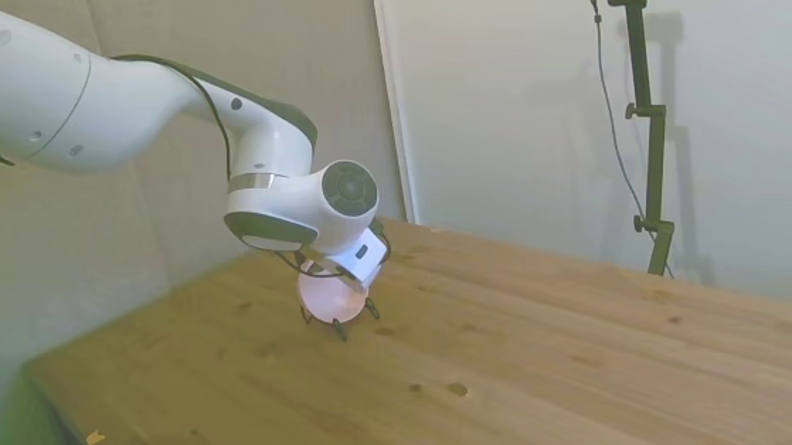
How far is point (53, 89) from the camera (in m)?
0.440
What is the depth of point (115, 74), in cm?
49.3
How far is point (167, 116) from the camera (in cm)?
54.8
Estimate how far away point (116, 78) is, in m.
0.491
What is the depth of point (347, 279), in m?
0.822
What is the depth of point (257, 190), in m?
0.636
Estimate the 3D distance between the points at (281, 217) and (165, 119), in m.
0.167
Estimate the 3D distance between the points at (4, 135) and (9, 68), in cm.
5.4
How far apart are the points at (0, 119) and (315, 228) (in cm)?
32.3
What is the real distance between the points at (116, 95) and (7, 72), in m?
0.081
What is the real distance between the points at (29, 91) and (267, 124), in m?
0.269
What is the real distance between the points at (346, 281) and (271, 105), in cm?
29.9
